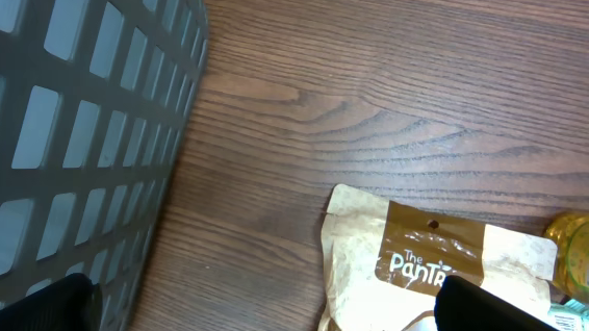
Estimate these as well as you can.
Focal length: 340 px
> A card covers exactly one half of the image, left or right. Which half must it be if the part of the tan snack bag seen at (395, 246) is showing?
Left
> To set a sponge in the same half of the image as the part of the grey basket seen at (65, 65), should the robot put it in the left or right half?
Left
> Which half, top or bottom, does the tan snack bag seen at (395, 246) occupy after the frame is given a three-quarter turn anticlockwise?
Bottom
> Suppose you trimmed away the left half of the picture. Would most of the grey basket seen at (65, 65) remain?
No
